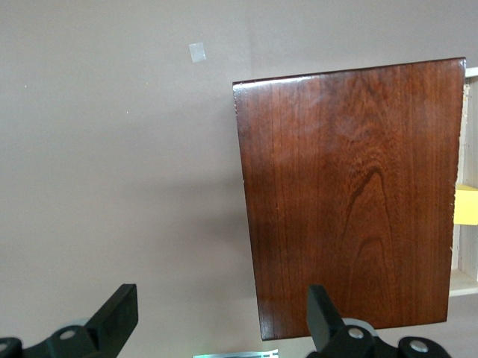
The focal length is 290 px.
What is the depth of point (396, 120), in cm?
32.7
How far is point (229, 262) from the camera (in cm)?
59.7
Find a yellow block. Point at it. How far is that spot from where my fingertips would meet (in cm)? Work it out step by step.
Where the fingertips would meet: at (223, 291), depth ≈ 16.4 cm
Yellow block: at (465, 194), depth ≈ 38.5 cm
Ahead = object depth − fingertip depth = 38.5 − 16.4 = 22.1 cm
Right of the fingertips ≈ 31.2 cm
Down from the fingertips ≈ -4.6 cm
Total distance = √(ahead² + right² + down²) = √(22.1² + 31.2² + (-4.6)²) = 38.5 cm
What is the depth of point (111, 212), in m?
0.571
